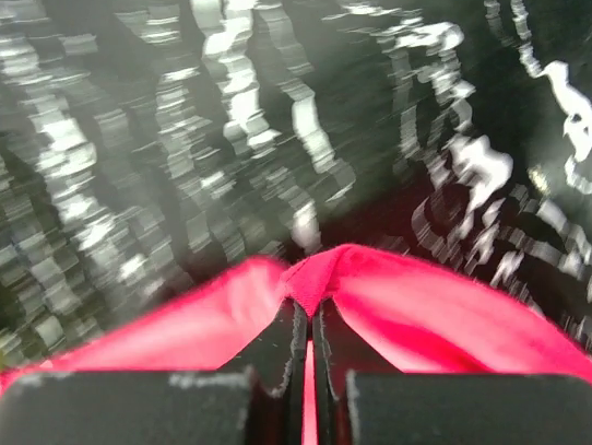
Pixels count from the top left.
Query: Find the depth of the point at (529, 53). (Unit: centimetres) Tell me briefly.
Result: Maybe 22.6cm.
Query: Depth-wise, how much farther is the point at (512, 210) than the point at (570, 425) (centimetres)? Tell me briefly.
Result: by 21.7cm
Query: What's the depth to the point at (496, 69) (centimetres)? Answer in a sentence.
Result: That's 23.4cm.
Query: For this image, determine the depth of the point at (74, 30). (Unit: centimetres) Answer in a sentence.
Result: The point at (74, 30) sits about 36.9cm away.
